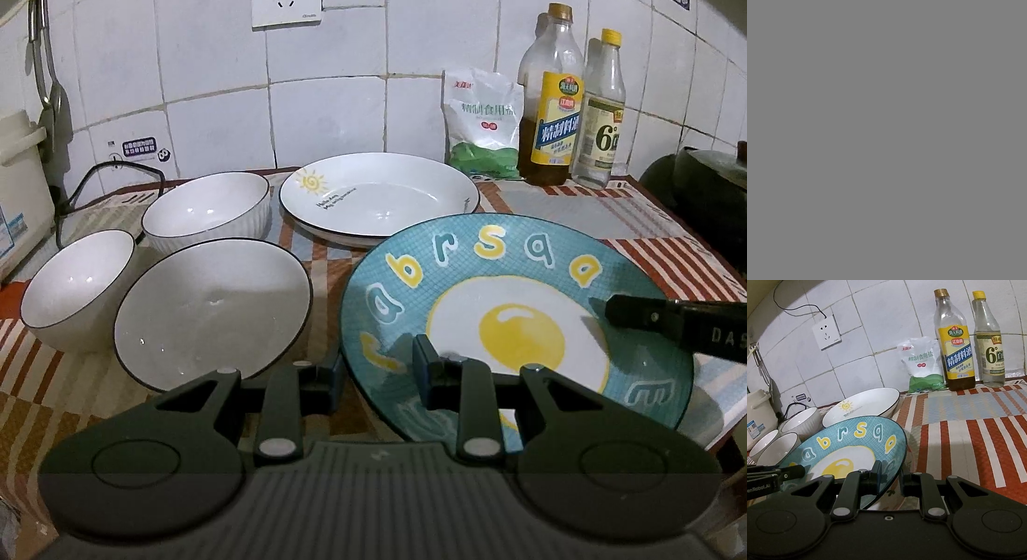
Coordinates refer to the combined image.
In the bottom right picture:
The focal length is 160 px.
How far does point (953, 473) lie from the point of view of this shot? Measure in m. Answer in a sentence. The estimated depth of point (953, 473) from the camera is 0.176 m.
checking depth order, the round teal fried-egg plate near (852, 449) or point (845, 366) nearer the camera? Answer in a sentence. Measured from the camera, the closer of the round teal fried-egg plate near (852, 449) and point (845, 366) is the round teal fried-egg plate near (852, 449).
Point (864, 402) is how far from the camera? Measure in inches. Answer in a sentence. From the lens, point (864, 402) is about 18.0 in away.
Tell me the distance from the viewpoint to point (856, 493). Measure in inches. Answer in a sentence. The range from the camera to point (856, 493) is 2.7 in.
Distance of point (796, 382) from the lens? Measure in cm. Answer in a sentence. Point (796, 382) appears at a camera distance of 56.2 cm.
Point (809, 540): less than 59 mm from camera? yes
